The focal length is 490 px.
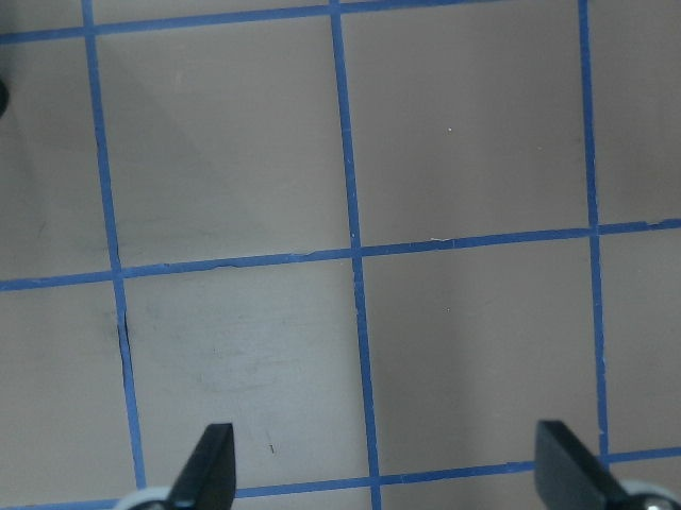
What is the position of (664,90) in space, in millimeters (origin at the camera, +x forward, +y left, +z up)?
(490, -320, 164)

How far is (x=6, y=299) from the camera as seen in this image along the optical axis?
0.49m

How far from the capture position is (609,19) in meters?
0.48

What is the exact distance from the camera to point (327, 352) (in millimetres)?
502

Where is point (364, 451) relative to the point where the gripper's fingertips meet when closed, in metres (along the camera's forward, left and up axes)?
(0.348, -0.008, -0.145)

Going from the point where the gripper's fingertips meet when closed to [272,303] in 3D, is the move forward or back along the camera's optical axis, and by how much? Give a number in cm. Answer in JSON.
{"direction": "forward", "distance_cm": 33.7}

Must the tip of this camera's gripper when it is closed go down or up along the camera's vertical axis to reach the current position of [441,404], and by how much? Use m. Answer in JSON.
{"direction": "down", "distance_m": 0.096}

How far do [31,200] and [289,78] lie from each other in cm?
28.4

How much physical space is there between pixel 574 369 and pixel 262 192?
366 mm

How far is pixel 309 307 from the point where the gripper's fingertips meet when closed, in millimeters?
341

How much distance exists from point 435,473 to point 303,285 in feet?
0.79

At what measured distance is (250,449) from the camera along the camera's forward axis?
507mm

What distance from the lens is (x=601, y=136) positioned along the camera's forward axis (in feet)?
1.61

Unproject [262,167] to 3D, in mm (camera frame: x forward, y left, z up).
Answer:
(489, 82, 86)

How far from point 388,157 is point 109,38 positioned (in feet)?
0.97

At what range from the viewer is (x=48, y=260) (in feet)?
1.61

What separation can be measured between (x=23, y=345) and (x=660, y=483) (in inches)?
26.57

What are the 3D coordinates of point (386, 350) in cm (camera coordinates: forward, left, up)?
(50.2, -4.2, -9.8)

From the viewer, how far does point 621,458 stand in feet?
1.68

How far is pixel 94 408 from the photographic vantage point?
501 millimetres

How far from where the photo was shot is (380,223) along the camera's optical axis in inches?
19.45

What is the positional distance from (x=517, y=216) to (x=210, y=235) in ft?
1.01
